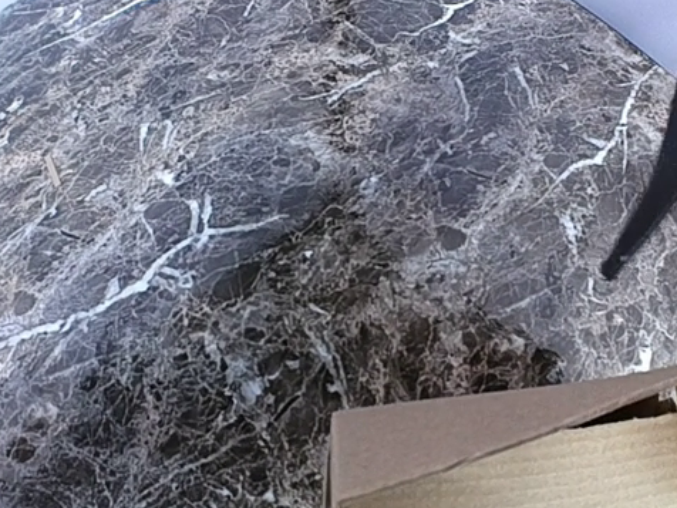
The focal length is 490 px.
How far back from the lens is the spot at (117, 261)?
(A) 3 inches
(B) 5 inches
(C) 19 inches
(D) 10 inches
(D)

Distance of the spot at (53, 278) from the lens?
(A) 3 inches
(B) 5 inches
(C) 10 inches
(C)

Give the depth of the spot at (660, 276) relative to the camera.
(A) 62 inches
(B) 10 inches
(C) 34 inches
(D) 19 inches
(B)

From the camera, how far is the spot at (340, 180)?
(A) 21 inches
(B) 11 inches
(B)

